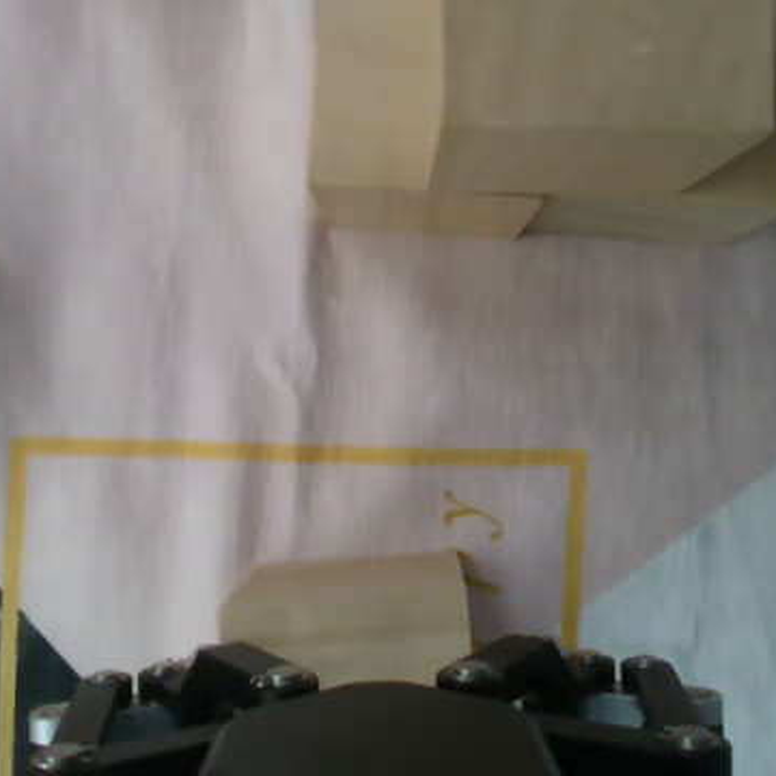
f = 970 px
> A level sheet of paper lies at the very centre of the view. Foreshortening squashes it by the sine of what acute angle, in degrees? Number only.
89
